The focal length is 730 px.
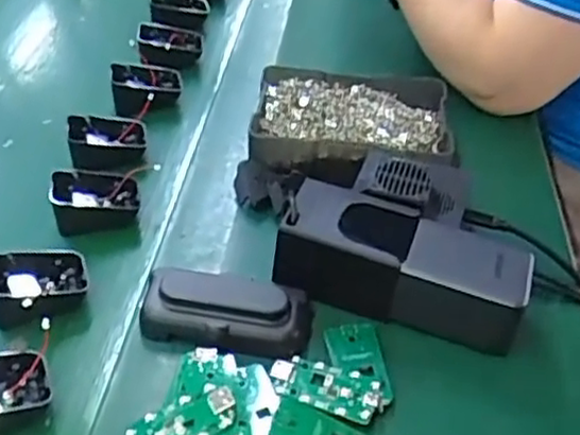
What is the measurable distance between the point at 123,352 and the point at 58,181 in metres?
0.162

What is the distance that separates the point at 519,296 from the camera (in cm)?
45.4

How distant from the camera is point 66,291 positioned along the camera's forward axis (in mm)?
500

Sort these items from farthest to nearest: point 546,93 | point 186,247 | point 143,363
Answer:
point 546,93
point 186,247
point 143,363

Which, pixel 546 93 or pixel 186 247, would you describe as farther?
pixel 546 93

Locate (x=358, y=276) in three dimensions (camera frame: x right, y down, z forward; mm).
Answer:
(43, 37, 479)

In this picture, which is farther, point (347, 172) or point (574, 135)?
point (574, 135)

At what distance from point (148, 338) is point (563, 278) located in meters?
0.287

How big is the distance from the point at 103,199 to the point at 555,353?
0.338 m

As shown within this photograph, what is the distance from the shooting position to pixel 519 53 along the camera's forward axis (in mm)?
659

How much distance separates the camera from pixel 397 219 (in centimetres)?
48.5

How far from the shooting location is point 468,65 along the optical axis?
670 mm

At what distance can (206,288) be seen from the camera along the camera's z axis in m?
0.477

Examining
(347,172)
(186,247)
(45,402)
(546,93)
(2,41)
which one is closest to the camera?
(45,402)

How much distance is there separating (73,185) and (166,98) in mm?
168

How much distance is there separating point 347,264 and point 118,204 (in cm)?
20.1

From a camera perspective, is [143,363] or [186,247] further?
[186,247]

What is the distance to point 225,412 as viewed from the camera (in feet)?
1.363

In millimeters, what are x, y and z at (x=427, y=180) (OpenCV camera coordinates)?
(96, -26, 521)

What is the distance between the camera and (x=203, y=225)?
1.830 ft

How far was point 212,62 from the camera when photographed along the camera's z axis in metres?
0.784

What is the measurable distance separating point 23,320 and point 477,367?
11.62 inches

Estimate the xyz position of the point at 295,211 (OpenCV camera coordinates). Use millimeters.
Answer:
(3, -4, 485)
